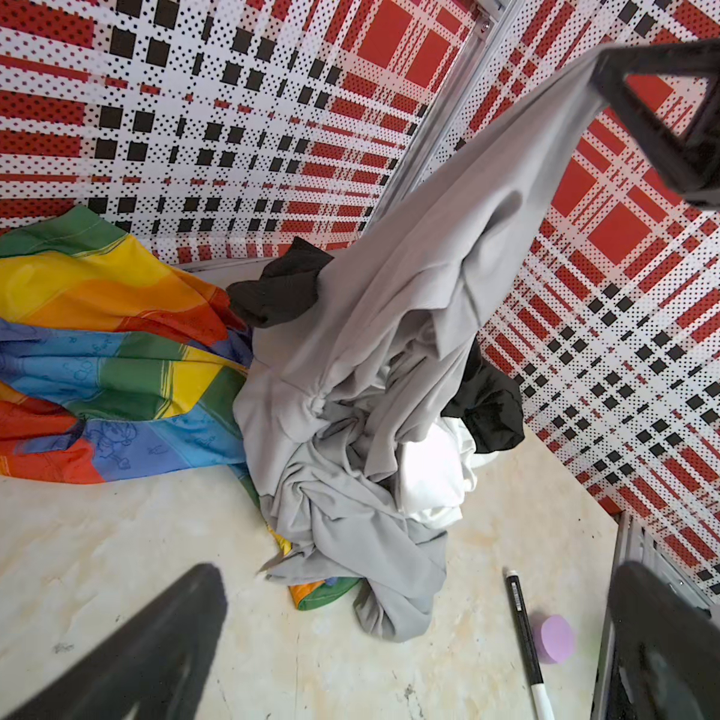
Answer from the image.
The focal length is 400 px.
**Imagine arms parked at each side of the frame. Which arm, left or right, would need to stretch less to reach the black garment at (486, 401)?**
Right

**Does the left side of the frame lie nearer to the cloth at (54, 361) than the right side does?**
Yes

